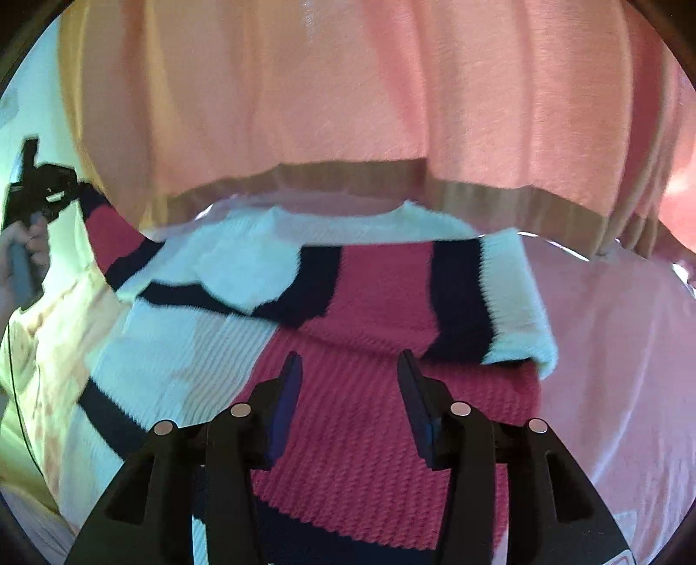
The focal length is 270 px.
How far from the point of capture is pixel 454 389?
0.165m

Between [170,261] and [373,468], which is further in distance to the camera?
[170,261]

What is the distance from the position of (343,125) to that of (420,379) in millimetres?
335

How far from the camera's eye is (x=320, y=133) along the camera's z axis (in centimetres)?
32.5

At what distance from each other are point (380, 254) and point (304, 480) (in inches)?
8.58

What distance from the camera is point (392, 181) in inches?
14.25

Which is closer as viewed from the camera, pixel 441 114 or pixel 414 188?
pixel 441 114

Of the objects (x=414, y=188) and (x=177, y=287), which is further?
(x=414, y=188)

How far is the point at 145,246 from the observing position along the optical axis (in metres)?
0.402

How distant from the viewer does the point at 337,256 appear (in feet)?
0.937

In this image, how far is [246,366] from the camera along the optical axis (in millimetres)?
204

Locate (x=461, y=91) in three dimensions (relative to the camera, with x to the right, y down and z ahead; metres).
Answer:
(0.113, -0.197, 0.194)

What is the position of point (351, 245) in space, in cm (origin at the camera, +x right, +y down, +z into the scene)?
(0.6, -5.0, 29.5)

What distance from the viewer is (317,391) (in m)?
0.182

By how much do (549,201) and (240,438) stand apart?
380 mm

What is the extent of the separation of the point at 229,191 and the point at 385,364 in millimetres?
403

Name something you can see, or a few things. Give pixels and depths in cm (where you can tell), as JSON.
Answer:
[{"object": "pink cloth", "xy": [609, 347]}, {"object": "pale cream garment", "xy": [52, 330]}, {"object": "knitted sweater", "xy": [360, 426], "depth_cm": 16.0}, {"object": "peach curtain", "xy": [391, 87], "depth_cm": 25.7}]

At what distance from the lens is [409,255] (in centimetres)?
26.9
